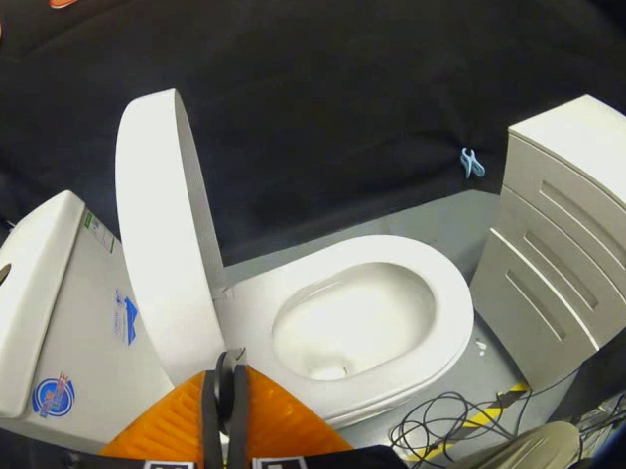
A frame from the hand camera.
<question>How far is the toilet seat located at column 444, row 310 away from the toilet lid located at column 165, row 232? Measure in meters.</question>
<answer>0.459</answer>
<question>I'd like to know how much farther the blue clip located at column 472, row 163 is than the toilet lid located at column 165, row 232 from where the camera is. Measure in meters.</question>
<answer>1.081</answer>
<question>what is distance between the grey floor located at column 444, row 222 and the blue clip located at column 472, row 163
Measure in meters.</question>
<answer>0.318</answer>
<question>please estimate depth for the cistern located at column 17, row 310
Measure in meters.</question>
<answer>0.195</answer>
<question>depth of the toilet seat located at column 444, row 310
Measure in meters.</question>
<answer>0.470</answer>
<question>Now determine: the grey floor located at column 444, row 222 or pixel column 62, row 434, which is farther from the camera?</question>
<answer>grey floor located at column 444, row 222</answer>
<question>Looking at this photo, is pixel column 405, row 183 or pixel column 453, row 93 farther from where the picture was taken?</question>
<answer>pixel column 405, row 183</answer>
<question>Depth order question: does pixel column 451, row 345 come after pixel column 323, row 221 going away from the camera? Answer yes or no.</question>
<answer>No.</answer>
